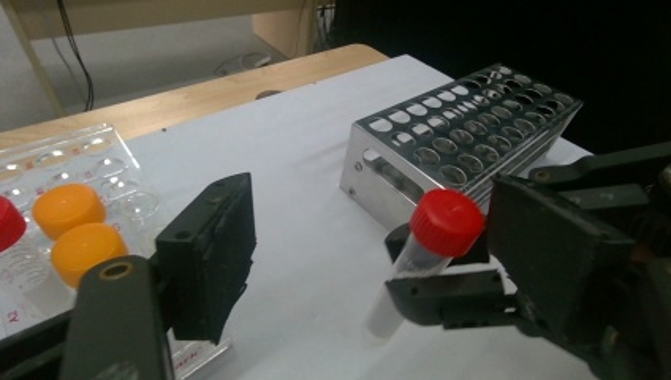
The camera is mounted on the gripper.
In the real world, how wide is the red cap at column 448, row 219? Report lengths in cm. 2.0 cm wide.
